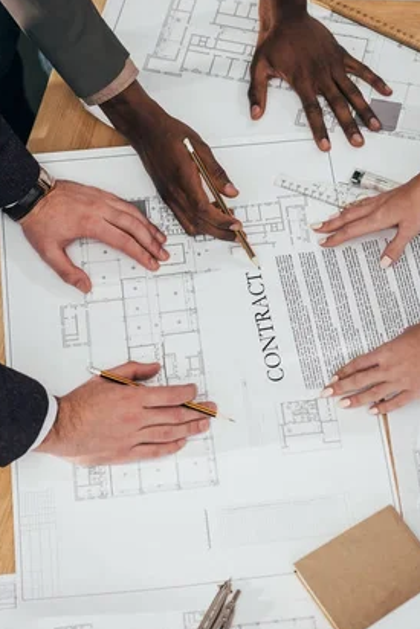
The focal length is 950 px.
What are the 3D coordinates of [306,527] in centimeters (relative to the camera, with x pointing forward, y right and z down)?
(125, 13, 28)

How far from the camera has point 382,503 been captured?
126cm

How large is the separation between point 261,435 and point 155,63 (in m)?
0.66

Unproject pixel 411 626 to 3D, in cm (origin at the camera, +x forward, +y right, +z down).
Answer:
(113, 24, 37)

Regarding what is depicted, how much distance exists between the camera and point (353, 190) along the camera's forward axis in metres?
1.46

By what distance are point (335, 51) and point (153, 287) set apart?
1.66 ft

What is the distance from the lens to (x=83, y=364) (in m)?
1.35

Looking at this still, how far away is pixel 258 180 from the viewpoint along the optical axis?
147 centimetres

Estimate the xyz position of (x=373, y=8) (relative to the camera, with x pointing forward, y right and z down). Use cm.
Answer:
(159, 28, -52)

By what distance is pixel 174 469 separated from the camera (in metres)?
1.29

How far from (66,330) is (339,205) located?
453 mm

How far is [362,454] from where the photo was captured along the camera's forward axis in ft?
4.23

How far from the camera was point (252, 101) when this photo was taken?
152 centimetres

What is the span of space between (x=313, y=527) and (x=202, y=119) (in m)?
0.67

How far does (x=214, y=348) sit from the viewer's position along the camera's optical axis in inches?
53.1

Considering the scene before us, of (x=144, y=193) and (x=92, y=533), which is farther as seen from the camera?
(x=144, y=193)

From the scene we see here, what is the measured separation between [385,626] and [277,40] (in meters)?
0.92

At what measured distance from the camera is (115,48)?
1450 millimetres

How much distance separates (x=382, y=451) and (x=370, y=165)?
18.2 inches

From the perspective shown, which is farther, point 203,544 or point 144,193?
point 144,193
